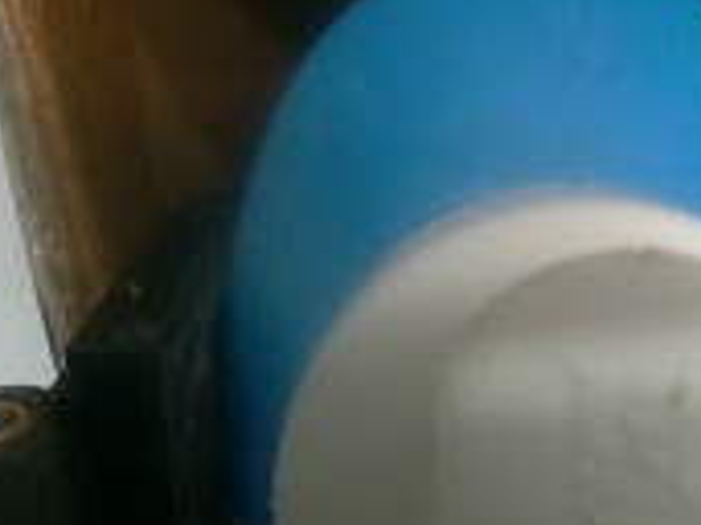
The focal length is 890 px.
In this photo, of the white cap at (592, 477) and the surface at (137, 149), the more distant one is the surface at (137, 149).
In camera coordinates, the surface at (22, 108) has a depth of 0.091m.
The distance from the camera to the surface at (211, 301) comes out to 0.082m.
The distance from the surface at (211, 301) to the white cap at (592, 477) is 0.039m.
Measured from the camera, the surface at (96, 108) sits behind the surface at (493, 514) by 0.043m.
